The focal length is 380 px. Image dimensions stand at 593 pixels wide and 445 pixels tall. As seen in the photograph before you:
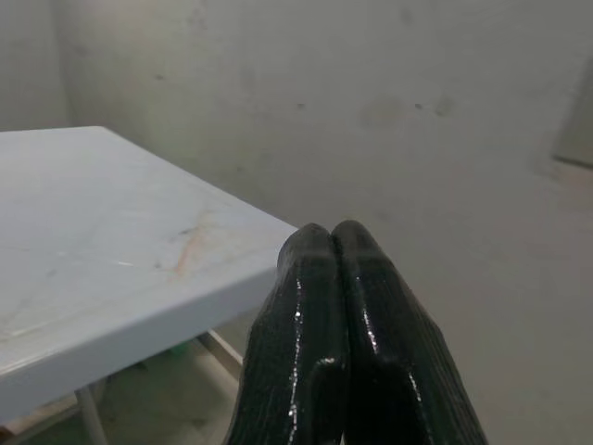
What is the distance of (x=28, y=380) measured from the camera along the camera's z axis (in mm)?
254

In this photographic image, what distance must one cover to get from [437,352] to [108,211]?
1.505 feet

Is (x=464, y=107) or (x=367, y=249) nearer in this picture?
(x=367, y=249)

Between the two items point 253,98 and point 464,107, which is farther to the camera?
point 253,98

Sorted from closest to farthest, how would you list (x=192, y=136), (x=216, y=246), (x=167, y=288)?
(x=167, y=288), (x=216, y=246), (x=192, y=136)

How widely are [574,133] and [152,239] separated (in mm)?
474

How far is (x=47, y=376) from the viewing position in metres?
0.262

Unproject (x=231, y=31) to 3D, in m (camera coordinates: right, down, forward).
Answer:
(-0.143, -0.404, 0.808)

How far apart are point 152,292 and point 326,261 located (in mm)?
277

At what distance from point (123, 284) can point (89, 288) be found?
0.027 metres

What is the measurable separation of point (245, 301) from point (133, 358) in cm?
11.8

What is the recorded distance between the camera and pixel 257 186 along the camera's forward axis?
84.9 centimetres

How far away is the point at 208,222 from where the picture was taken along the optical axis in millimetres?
451

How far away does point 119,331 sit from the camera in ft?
0.949

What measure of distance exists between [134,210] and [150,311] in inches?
7.44

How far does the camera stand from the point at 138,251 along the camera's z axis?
371 mm

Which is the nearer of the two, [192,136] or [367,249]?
[367,249]

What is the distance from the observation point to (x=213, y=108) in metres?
0.880

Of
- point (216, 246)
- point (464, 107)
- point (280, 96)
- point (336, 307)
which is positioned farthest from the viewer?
point (280, 96)

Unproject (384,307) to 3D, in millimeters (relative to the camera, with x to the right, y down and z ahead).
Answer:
(15, 15, 65)

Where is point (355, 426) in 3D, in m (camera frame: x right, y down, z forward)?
(0.010, 0.035, 0.062)

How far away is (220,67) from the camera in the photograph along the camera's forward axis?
33.08 inches

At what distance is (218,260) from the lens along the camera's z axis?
0.374 m
